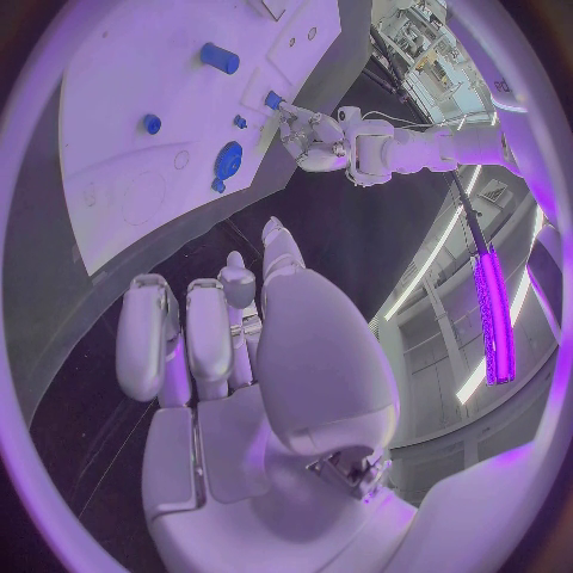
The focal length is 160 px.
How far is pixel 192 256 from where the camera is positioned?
2.140 ft

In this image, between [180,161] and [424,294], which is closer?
[180,161]

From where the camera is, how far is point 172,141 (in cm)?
11.9

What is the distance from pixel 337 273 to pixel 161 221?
3.542 feet

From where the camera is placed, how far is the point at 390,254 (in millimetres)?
1020

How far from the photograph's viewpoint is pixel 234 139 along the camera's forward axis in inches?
8.71

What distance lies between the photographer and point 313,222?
1024mm

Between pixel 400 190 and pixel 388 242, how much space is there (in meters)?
0.326

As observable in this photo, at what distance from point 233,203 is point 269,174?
0.162 m

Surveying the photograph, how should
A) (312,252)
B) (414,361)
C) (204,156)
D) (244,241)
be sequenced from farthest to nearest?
(414,361), (312,252), (244,241), (204,156)

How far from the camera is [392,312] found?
1.930 meters

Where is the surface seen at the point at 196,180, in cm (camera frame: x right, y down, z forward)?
(-13.4, -13.4, 21.2)

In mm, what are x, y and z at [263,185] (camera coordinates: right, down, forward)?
(-59, -271, 495)

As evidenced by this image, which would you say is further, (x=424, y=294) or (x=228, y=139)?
(x=424, y=294)

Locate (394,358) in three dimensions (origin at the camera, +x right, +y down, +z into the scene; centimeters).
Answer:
(159.2, 81.0, 183.8)

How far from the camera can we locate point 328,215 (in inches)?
39.31

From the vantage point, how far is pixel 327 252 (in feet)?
3.516

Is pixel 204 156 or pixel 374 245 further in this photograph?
pixel 374 245

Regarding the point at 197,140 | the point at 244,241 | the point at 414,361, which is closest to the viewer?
the point at 197,140

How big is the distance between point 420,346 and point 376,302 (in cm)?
184.1

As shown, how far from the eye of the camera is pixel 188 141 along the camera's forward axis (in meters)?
0.139

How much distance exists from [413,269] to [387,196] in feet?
6.441

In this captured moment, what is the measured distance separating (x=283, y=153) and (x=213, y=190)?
0.961 feet
